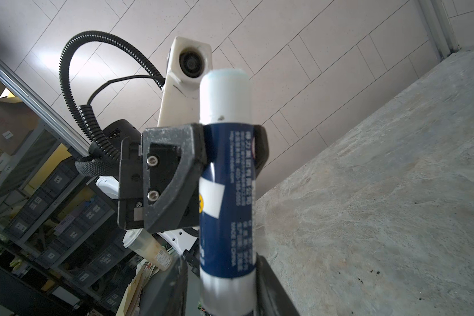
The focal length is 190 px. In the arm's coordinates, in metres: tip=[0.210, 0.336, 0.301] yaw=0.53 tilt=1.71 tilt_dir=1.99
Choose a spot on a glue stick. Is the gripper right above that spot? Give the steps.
Glue stick: at (227, 180)
Going straight down, the gripper lands: below the image
Offset right in the image ≈ 0.031 m
Offset up in the image ≈ -0.007 m (as if seen from straight overhead; perspective puts the point's pixel above the landing spot)
Image right, in the arm's axes = (cos(yaw), sin(yaw)) = (cos(0.53), sin(0.53)) = (0.863, 0.506)
Image up, in the arm's axes = (-sin(yaw), cos(yaw)) = (-0.506, 0.863)
Move = offset right × image right + offset up × image up = 0.031 × (0.863, 0.506) + (-0.007) × (-0.506, 0.863) = (0.030, 0.010) m
Target = tip + move = (0.210, 0.336) + (0.030, 0.010) = (0.240, 0.346) m
Distance to move = √(0.030² + 0.010²) = 0.032 m
Lined up (within 0.02 m)? 0.032 ≥ 0.02, so no
